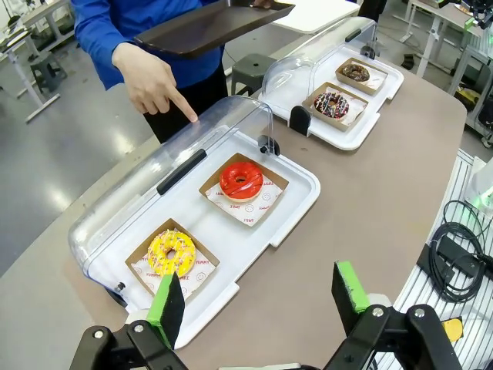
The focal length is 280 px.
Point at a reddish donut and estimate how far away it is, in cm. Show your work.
Position in the image: (242, 179)
Endpoints: (219, 181), (263, 181)
Size in the image = 263 - 219 = 44 px
True size ≈ 8.9 cm
Distance from the camera = focal length × true size / size in the image = 280 × 8.9 / 44 = 56.6 cm
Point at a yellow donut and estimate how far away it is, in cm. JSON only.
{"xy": [170, 240], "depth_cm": 51.1}
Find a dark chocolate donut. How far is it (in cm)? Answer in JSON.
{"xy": [331, 104], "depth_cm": 68.0}
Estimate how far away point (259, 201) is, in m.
0.582
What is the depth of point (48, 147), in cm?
206.3
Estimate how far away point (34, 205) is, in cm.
173.8
